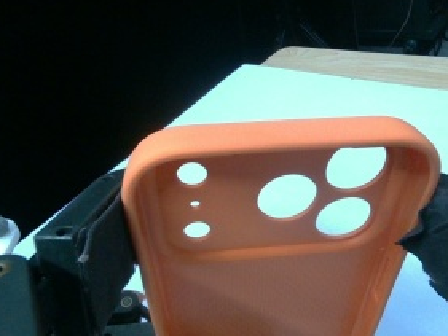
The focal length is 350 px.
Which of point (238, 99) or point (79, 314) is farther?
point (238, 99)

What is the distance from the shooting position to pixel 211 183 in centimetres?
8.4

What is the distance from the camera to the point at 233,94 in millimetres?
505

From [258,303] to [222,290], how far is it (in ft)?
0.046

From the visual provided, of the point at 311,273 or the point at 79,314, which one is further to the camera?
the point at 311,273

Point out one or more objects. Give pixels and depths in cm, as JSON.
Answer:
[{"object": "phone case", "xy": [262, 297], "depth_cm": 10.5}]

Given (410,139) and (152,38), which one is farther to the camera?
(152,38)

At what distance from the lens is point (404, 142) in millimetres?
73

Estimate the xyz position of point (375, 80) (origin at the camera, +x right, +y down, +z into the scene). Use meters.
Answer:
(0.193, -0.112, 0.432)

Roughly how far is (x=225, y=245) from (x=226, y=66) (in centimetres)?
132.5

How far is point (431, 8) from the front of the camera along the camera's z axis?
1379mm

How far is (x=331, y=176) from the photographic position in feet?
1.062

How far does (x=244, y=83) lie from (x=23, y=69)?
56.9cm

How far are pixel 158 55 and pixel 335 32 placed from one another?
2.599 feet

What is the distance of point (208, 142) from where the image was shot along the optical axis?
7.3 cm

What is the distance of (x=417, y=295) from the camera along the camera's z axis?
0.220 m

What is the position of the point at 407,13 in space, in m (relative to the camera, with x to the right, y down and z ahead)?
(0.745, -0.629, 1.367)

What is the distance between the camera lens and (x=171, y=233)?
91 mm
